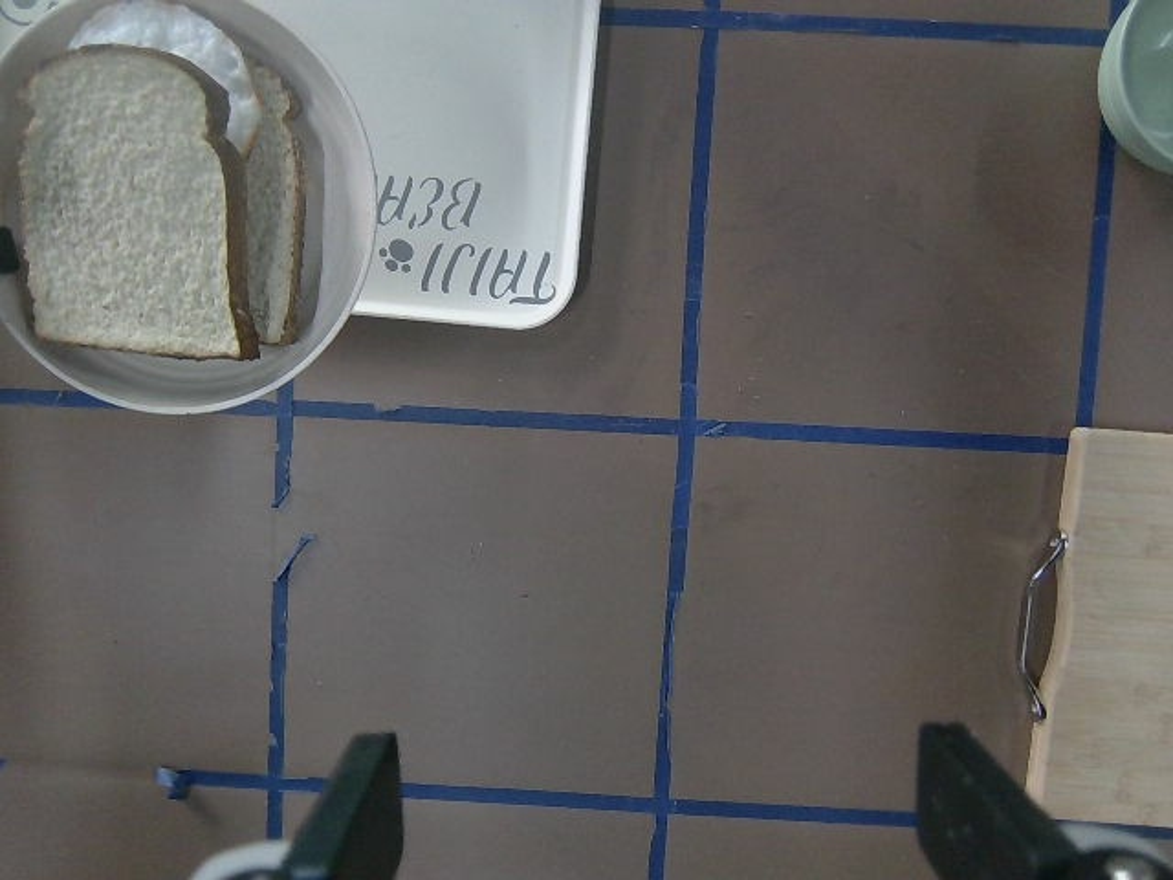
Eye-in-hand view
(1) What's the grasp width for the bread at <132, 175>? In metres, please. Leave out the unit.
Solution: 0.103
